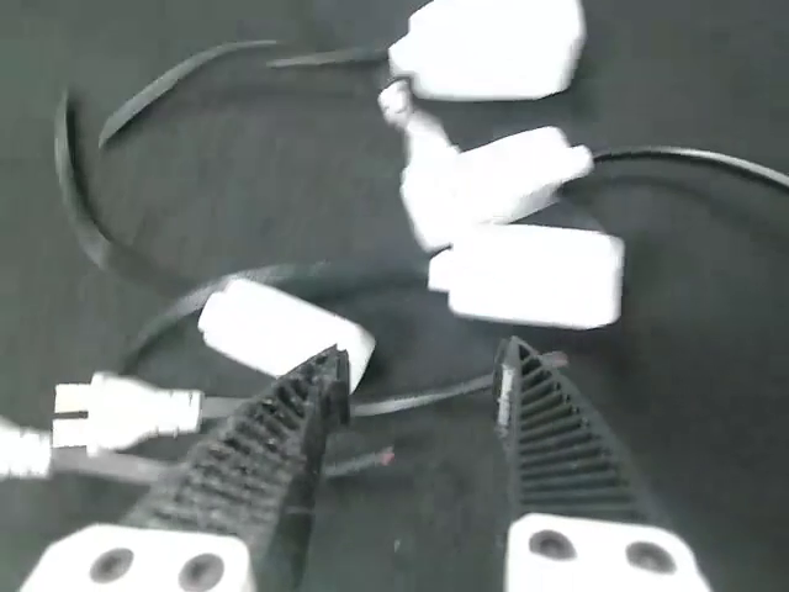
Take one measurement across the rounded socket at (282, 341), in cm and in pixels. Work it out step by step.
Actual size ≈ 2.7 cm
Edges: (268, 375), (301, 299)
Apparent size = √((301 − 268)² + (375 − 299)²) = 83 px
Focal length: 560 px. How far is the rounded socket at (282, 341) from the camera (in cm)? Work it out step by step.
Depth = focal length × actual size ÷ apparent size = 560 × 2.7 ÷ 83 = 18.2 cm
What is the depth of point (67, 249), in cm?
22.0
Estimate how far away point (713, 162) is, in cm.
19.3
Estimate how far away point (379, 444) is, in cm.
19.3
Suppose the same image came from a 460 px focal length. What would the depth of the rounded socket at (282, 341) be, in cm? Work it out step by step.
Depth = focal length × actual size ÷ apparent size = 460 × 2.7 ÷ 83 = 15.0 cm
